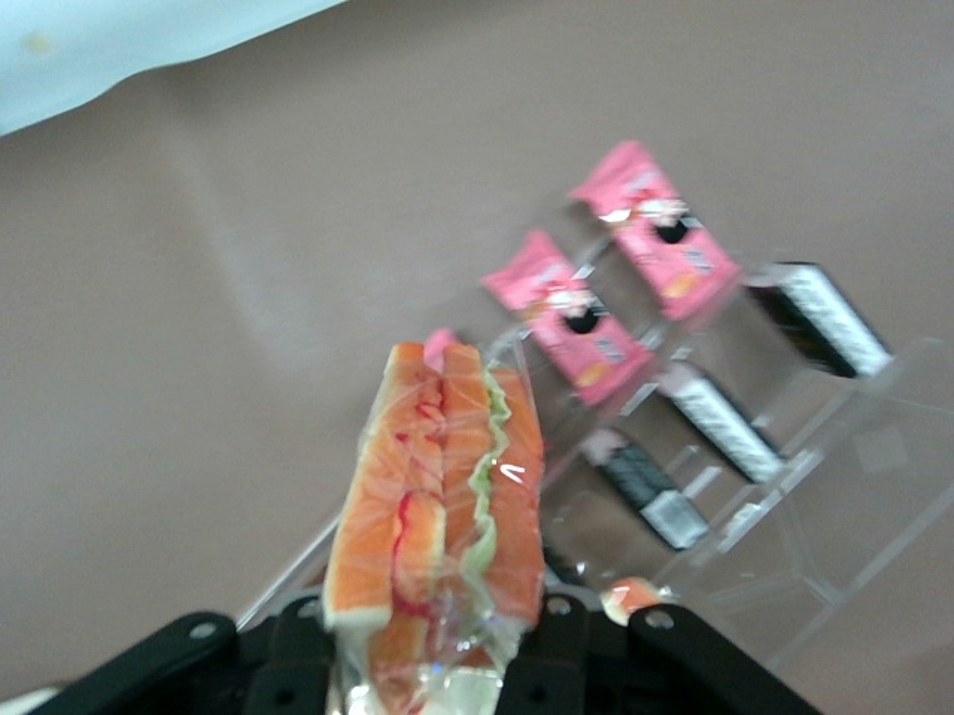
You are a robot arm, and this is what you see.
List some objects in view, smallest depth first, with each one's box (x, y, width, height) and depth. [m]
- pink snack packet: [571, 142, 170, 178], 0.397 m
- pink snack packet: [483, 231, 168, 174], 0.408 m
- clear plastic tray: [240, 289, 714, 378], 0.475 m

